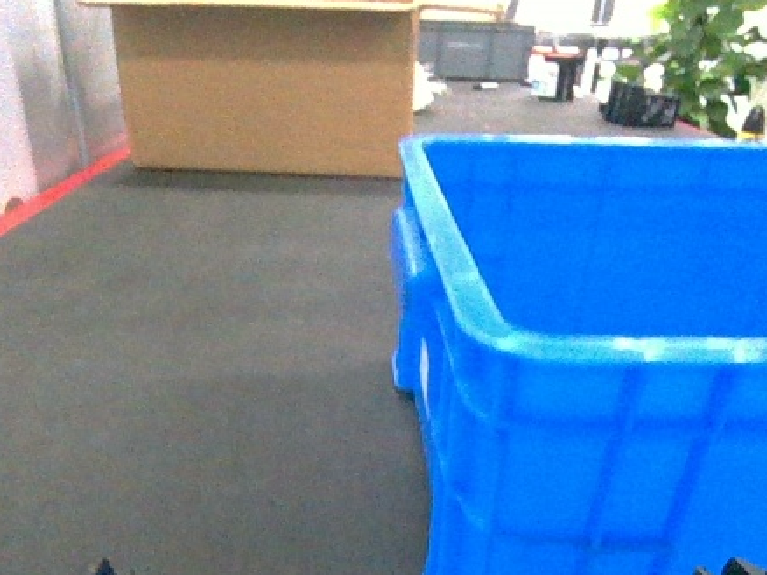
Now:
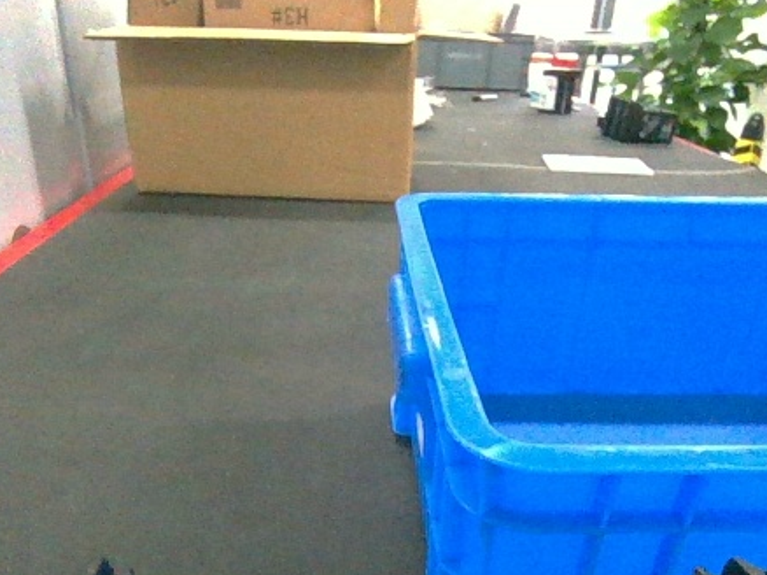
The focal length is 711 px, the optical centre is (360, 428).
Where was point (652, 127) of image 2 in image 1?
[655, 110]
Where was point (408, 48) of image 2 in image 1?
[409, 16]
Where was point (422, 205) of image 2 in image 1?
[427, 148]
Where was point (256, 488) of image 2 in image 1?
[253, 440]
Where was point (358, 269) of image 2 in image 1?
[358, 238]
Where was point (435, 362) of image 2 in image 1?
[443, 268]
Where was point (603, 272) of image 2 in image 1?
[613, 221]
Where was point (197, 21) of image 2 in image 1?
out of view
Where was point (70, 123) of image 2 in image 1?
[66, 103]
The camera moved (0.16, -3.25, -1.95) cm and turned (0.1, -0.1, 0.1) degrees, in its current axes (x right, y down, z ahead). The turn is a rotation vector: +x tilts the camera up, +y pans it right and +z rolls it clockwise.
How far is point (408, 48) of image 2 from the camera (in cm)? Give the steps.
Match in image 1: (409, 16)
Lens distortion: small
Corrected for the turn = (409, 16) rotated by (-0.1, 0.1, -0.1) degrees = (409, 18)
Parallax in y = 18 - 48 = -30 px
Pixels from centre = 18 - 428 = -410 px
Depth = (focal length × move down - pixels from centre × move ahead) / parallax = (711 × (-3.25) - (-410) × (-1.95)) / (-30) = (-2310.75 - 799.5) / (-30) = -3110.25 / (-30) = 103.7 cm
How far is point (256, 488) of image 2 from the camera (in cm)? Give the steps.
Match in image 1: (253, 440)
Lens distortion: small
Corrected for the turn = (253, 440) rotated by (-0.1, 0.1, -0.1) degrees = (254, 441)
Parallax in y = 441 - 488 = -47 px
Pixels from centre = 441 - 428 = 13 px
Depth = (focal length × move down - pixels from centre × move ahead) / parallax = (711 × (-3.25) - 13 × (-1.95)) / (-47) = (-2310.75 - (-25.35)) / (-47) = -2285.4 / (-47) = 48.6 cm
